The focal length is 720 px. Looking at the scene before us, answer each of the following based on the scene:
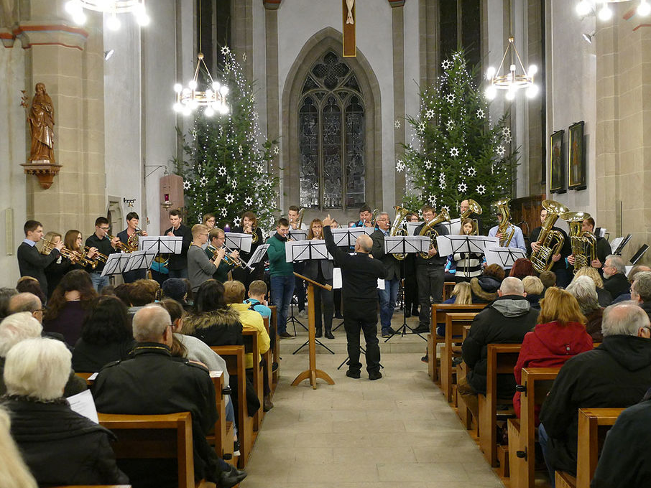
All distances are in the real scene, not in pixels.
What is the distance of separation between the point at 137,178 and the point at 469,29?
9.44 m

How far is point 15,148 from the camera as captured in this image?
10079mm

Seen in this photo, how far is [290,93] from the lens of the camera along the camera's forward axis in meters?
18.8

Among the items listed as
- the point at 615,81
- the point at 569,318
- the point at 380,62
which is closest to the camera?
the point at 569,318

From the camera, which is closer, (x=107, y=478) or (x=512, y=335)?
(x=107, y=478)

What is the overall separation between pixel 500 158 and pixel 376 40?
457 centimetres

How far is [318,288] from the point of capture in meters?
10.1

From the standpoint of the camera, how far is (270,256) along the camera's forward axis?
9814mm

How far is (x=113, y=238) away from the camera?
9.46 metres

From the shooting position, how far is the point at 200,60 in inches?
657

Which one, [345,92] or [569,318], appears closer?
[569,318]

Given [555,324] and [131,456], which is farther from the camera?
[555,324]

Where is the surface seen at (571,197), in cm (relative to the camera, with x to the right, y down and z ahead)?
(431, -81, 1264)

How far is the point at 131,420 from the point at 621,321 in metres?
2.33

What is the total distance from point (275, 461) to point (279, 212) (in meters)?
12.6

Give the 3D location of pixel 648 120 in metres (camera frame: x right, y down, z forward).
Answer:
(4.30, -1.65, 9.62)

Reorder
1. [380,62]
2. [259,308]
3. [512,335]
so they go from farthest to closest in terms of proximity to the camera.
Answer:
[380,62]
[259,308]
[512,335]

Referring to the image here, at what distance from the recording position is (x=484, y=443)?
17.7 ft

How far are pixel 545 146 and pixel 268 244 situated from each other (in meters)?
8.72

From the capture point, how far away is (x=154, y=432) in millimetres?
3403

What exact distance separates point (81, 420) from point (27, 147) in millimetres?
8419

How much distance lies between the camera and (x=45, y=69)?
10.0 m

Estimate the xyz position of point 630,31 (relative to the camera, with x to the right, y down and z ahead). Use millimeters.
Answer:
(4130, -2884, 9778)
